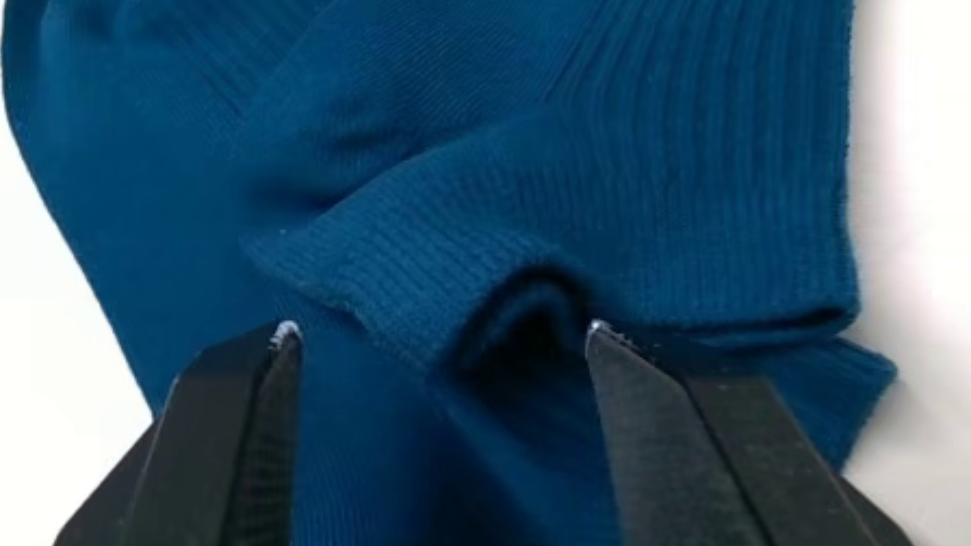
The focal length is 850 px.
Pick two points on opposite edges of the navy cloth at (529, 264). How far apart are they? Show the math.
True size ≈ 12.9 cm
Edges: (81, 264), (852, 264)
Size in the image = 852 - 81 = 771 px
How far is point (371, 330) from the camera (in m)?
0.106
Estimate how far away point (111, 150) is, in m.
0.169
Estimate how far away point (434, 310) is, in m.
0.099
